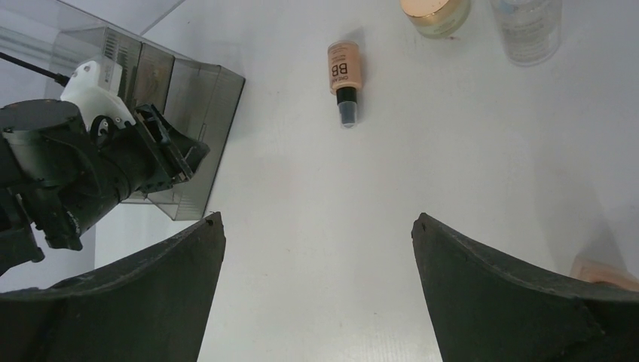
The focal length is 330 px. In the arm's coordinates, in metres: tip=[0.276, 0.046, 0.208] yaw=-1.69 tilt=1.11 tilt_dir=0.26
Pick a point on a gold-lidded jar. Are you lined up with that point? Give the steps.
Gold-lidded jar: at (438, 16)
Spot straight below the gripper: (443, 214)
Gap right in the image ≈ 0.010 m
Gap up in the image ≈ 0.180 m
Image right, in the arm's axes = (cos(yaw), sin(yaw)) = (cos(-1.69), sin(-1.69)) = (-0.119, -0.993)
Image up, in the arm's axes = (-sin(yaw), cos(yaw)) = (0.993, -0.119)
Move = gap right * image right + gap up * image up = 0.010 * (-0.119, -0.993) + 0.180 * (0.993, -0.119) = (0.178, -0.031) m
Target = tip + move = (0.276, 0.046) + (0.178, -0.031) = (0.454, 0.015) m
Length of the move = sqrt(0.178^2 + (-0.031)^2) = 0.181 m
Lined up (within 0.02 m)? 0.181 >= 0.02, so no
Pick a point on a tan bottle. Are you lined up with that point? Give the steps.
Tan bottle: at (344, 63)
Spot straight below the gripper: (443, 214)
Gap right in the image ≈ -0.093 m
Gap up in the image ≈ 0.163 m
Image right, in the arm's axes = (cos(yaw), sin(yaw)) = (cos(-1.69), sin(-1.69)) = (-0.119, -0.993)
Image up, in the arm's axes = (-sin(yaw), cos(yaw)) = (0.993, -0.119)
Move = gap right * image right + gap up * image up = -0.093 * (-0.119, -0.993) + 0.163 * (0.993, -0.119) = (0.173, 0.073) m
Target = tip + move = (0.276, 0.046) + (0.173, 0.073) = (0.449, 0.119) m
Length of the move = sqrt(0.173^2 + 0.073^2) = 0.188 m
Lined up (within 0.02 m)? 0.188 >= 0.02, so no
